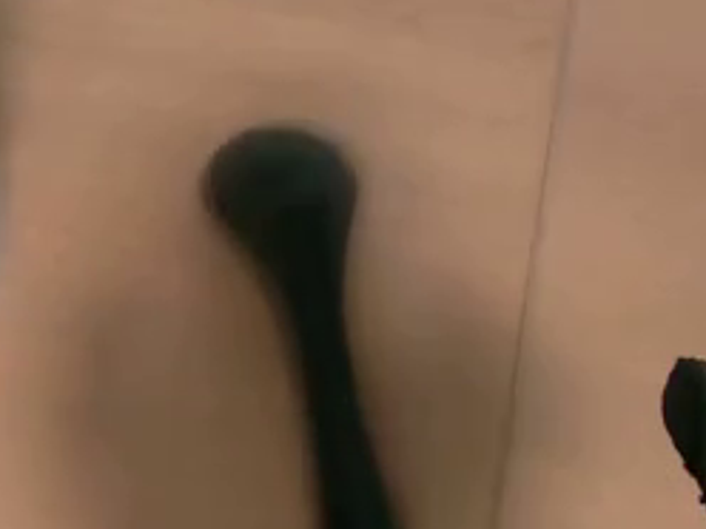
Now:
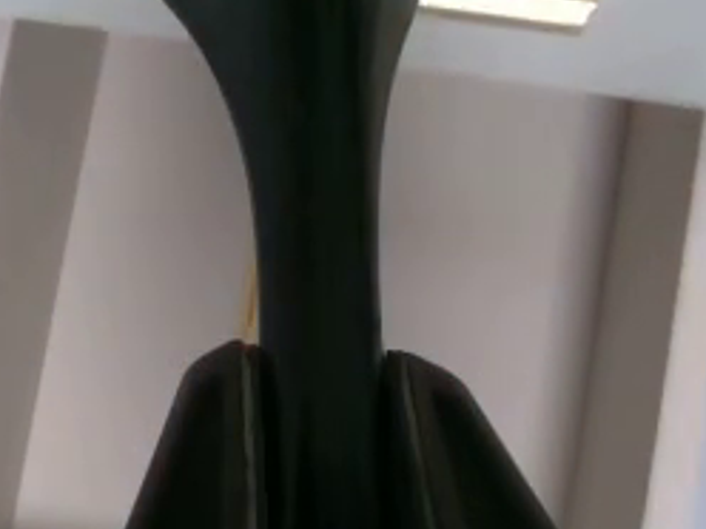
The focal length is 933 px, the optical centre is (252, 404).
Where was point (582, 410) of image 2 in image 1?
out of view
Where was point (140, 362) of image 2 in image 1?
out of view
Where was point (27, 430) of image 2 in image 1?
out of view
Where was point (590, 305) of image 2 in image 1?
out of view
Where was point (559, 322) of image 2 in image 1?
out of view
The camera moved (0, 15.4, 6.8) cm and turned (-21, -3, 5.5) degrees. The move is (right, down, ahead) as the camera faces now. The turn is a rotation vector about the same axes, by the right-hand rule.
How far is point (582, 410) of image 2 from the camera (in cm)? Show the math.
Match in image 1: out of view, so can't triangulate
Depth by eye ≈ 54.3 cm
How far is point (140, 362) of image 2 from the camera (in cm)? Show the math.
Match in image 1: out of view, so can't triangulate
Depth by eye ≈ 58.2 cm
